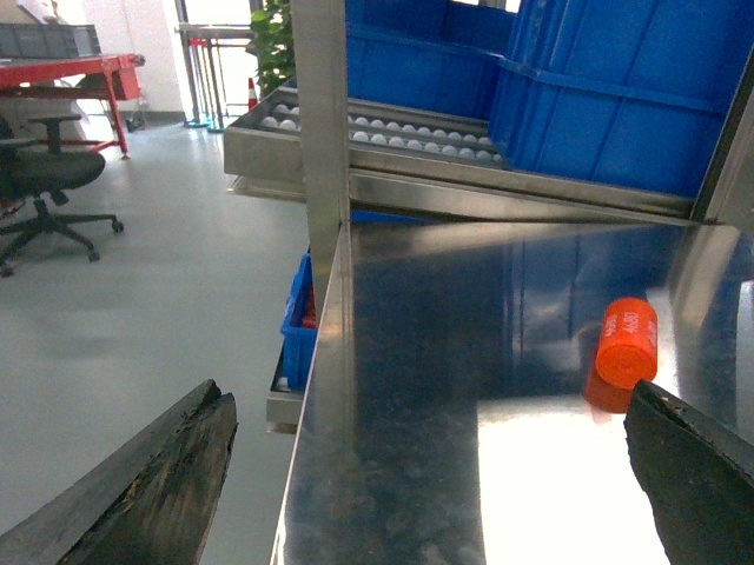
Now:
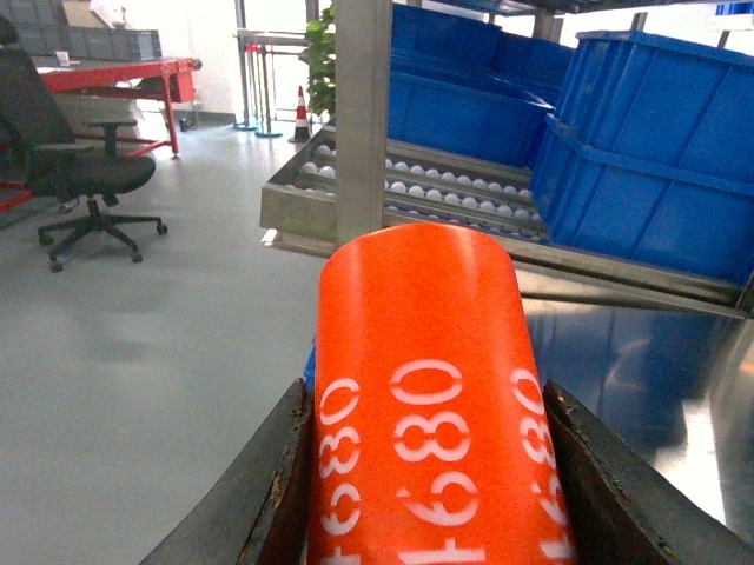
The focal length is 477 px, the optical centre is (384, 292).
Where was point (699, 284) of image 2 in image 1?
[655, 199]
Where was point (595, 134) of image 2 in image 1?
[547, 62]
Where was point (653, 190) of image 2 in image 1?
[605, 109]
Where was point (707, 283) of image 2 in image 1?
[662, 197]
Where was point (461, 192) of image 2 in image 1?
[422, 141]
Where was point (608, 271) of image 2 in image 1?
[570, 192]
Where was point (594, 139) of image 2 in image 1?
[547, 65]
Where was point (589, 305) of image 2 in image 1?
[555, 224]
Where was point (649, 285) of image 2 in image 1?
[610, 203]
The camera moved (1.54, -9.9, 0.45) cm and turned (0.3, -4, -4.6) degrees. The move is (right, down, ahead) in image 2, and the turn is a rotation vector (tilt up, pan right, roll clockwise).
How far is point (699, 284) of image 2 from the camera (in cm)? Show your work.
Same point in image 1: (655, 199)
Lens distortion: small
With the camera's turn undone = (655, 199) rotated by (-0.3, 4, 4.6) degrees = (708, 222)
Disparity in y = 222 - 284 = -62 px
Pixels from centre = 222 - 292 = -70 px
Depth = (focal length × move down - pixels from centre × move ahead) / disparity = (477 × (-9.9) - (-70) × 0.45) / (-62) = (-4722.3 - (-31.5)) / (-62) = -4690.8 / (-62) = 75.7 cm
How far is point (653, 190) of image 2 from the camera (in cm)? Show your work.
Same point in image 1: (605, 109)
Lens distortion: small
With the camera's turn undone = (605, 109) rotated by (-0.3, 4, 4.6) degrees = (661, 125)
Disparity in y = 125 - 190 = -65 px
Pixels from centre = 125 - 292 = -167 px
Depth = (focal length × move down - pixels from centre × move ahead) / disparity = (477 × (-9.9) - (-167) × 0.45) / (-65) = (-4722.3 - (-75.15)) / (-65) = -4647.15 / (-65) = 71.5 cm
